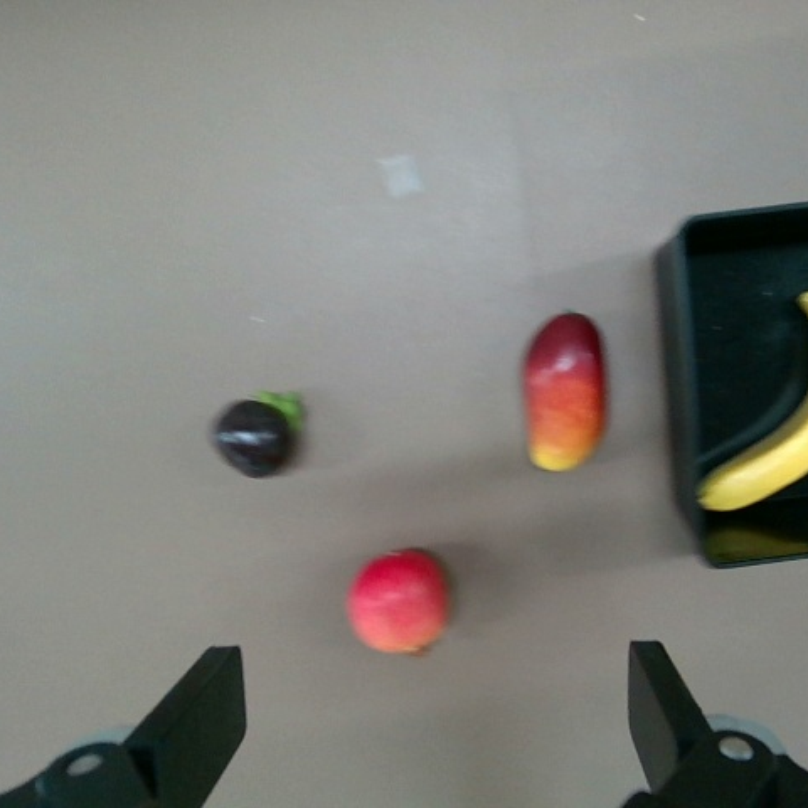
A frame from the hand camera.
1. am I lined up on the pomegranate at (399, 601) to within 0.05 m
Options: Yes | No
No
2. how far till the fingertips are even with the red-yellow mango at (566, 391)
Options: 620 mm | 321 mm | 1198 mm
321 mm
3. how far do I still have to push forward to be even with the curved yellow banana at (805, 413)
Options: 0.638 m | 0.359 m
0.359 m
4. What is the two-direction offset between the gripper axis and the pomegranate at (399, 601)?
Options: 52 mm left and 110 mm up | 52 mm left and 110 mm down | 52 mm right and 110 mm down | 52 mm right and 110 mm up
52 mm left and 110 mm down
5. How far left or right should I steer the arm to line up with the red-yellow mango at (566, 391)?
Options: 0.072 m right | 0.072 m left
0.072 m right
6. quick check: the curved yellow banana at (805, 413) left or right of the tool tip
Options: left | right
right
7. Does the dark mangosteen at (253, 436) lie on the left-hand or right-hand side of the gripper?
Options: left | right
left
